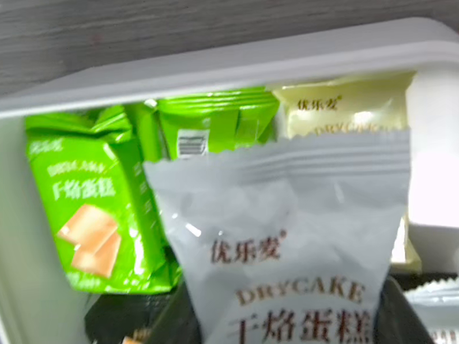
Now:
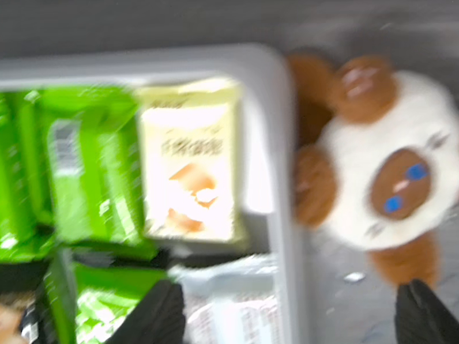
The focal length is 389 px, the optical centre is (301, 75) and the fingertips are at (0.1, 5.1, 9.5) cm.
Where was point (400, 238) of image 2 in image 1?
out of view
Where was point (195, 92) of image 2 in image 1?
[350, 84]
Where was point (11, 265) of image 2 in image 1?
[143, 297]
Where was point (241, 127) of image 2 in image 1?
[409, 123]
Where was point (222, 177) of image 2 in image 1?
[391, 186]
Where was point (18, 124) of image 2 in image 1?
[139, 137]
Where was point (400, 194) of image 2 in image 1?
out of view
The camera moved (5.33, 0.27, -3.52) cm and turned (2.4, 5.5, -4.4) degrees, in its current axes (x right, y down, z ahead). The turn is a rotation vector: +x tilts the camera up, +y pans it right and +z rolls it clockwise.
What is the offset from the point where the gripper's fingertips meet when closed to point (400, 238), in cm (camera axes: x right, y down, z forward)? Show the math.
Same point in image 1: out of view, so can't triangulate
Estimated depth: about 15.8 cm
Right of the camera: about 4.0 cm
Down from the camera: about 6.2 cm
Offset = (right, down, depth) - fingertips = (4.0, 6.2, 15.8) - (0.1, 5.1, 9.5) = (3.9, 1.1, 6.3) cm
Would closing now pinch that exact spot? no
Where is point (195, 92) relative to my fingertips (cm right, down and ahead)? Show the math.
Same point in image 1: (350, 84)
Lens distortion: small
Without the rotation = (350, 84) rotated by (-2.4, -5.5, 4.4) degrees = (311, 102)
Parallax in x = 311 - 195 = 116 px
Pixels from centre = 311 - 301 = 10 px
Depth = (focal length * move right - pixels from centre * move ahead) / parallax = (389 * 5.33 - 10 * (-3.52)) / 116 = (2073.37 - (-35.2)) / 116 = 2108.57 / 116 = 18.2 cm
Right of the camera = (x - centre x) * depth / focal length = (195 - 301) * 18.2 / 389 = -5.0 cm
Down from the camera = (y - centre y) * depth / focal length = (92 - 75) * 18.2 / 389 = 0.8 cm
Offset = (right, down, depth) - fingertips = (-5.0, 0.8, 18.2) - (0.1, 5.1, 9.5) = (-5.1, -4.3, 8.7) cm
Would closing now pinch that exact spot? no
